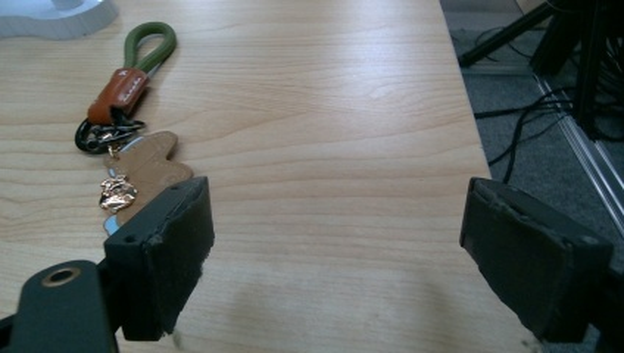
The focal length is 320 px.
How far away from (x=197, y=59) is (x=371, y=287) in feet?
0.585

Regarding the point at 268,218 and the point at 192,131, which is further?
the point at 192,131

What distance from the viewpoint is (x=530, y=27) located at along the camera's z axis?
106.7 centimetres

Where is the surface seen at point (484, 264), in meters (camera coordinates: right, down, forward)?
(0.045, 0.023, 0.083)

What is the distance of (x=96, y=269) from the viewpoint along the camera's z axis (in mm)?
62

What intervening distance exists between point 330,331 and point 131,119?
151mm

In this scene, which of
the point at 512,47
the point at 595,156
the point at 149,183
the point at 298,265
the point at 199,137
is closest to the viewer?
the point at 298,265

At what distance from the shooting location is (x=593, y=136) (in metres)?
0.966

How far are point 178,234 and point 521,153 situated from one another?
111.2 cm

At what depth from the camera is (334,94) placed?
0.587ft

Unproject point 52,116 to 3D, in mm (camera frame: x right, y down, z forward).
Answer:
(-147, -34, 181)

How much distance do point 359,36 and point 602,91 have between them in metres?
1.241

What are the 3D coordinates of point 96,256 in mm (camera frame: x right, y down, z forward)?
(-83, 31, 122)

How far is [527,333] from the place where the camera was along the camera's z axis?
3.97 inches

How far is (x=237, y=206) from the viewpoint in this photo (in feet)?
0.447

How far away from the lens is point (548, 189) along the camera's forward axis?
0.878 metres

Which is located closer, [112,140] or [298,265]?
[298,265]

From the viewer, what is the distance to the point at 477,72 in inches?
47.45

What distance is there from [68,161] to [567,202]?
1065 mm

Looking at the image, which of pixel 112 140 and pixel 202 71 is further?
pixel 202 71

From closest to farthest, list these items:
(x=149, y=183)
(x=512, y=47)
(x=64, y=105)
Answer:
(x=149, y=183)
(x=64, y=105)
(x=512, y=47)

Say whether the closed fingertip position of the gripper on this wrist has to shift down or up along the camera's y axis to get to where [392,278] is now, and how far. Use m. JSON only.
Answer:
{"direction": "down", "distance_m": 0.030}

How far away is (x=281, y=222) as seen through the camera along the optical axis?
0.130 metres

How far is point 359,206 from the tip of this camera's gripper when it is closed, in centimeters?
2.4

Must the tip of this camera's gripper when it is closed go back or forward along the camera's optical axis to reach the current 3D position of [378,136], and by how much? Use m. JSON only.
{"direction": "forward", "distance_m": 0.045}

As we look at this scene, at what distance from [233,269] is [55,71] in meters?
0.197

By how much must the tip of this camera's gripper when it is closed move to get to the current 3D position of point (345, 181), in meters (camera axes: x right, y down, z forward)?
(0.006, -0.004, 0.029)
